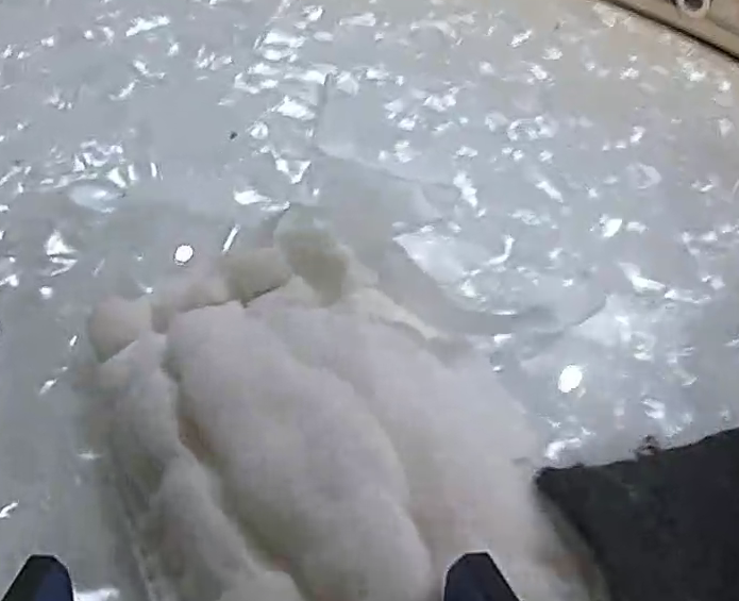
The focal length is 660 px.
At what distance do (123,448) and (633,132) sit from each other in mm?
229

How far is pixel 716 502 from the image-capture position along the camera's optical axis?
0.138 m

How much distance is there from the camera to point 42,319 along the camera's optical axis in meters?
0.154

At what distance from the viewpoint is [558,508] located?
0.128 metres

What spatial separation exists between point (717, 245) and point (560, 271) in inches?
3.08

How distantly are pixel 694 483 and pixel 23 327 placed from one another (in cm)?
17.5

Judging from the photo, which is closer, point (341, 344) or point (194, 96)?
point (341, 344)

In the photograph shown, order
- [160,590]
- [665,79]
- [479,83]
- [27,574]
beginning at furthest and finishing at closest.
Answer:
[665,79] > [479,83] > [160,590] > [27,574]

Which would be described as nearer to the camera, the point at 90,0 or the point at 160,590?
the point at 160,590

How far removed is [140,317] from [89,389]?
22 millimetres

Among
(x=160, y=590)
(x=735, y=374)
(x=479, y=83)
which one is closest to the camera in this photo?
(x=160, y=590)

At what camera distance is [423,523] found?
0.388 ft

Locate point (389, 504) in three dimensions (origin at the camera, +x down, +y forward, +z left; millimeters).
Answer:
(38, 119, -4)

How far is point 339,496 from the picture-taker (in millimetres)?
118

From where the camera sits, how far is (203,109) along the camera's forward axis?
215 millimetres

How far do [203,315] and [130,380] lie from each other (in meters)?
0.022

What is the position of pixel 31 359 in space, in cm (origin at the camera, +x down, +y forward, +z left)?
(1.3, 14.7, 8.4)

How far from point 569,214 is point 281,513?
0.470 feet

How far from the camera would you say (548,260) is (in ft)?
0.642

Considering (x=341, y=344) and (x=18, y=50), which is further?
(x=18, y=50)

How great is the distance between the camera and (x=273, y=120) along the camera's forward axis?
215 millimetres

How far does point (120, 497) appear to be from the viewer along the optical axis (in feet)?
0.427

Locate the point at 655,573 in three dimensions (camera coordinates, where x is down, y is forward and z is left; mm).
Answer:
(54, 120, -63)
